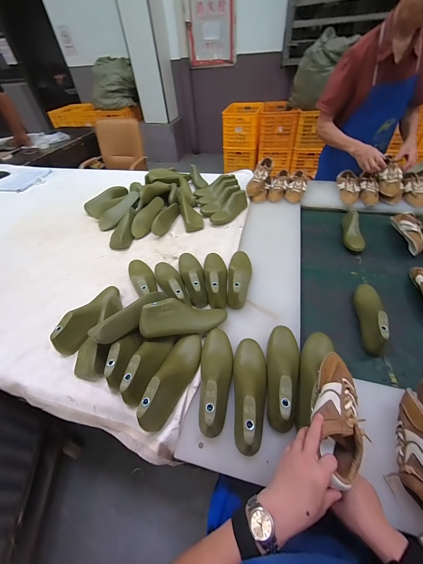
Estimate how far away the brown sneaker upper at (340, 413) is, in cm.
41.6
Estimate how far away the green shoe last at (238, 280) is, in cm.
74.0
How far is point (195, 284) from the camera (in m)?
0.714
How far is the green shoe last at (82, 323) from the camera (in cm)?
67.3
